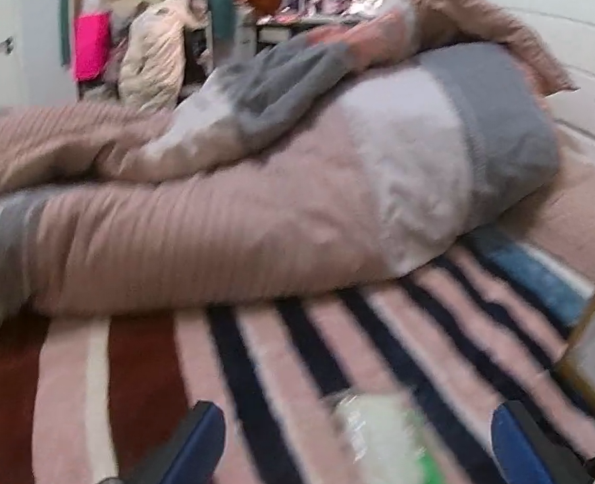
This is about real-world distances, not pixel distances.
how far between the spot at pixel column 344, row 465 and the spot at pixel column 368, row 97
Use a full sentence.
The distance of the spot at pixel column 344, row 465 from the spot at pixel column 368, row 97 is about 42.7 cm.
how far between the spot at pixel column 535, row 367 and the spot at pixel column 76, row 355
Use a full sentence.
The distance of the spot at pixel column 535, row 367 from the spot at pixel column 76, row 355 is about 45.6 cm.
how far between the spot at pixel column 433, row 193 and the spot at pixel column 574, row 450
Use a full sentence.
The distance of the spot at pixel column 433, row 193 from the spot at pixel column 574, row 450 is about 31.9 cm.
Is distance camera to the spot at pixel column 433, row 193 smaller than 80 cm?
Yes
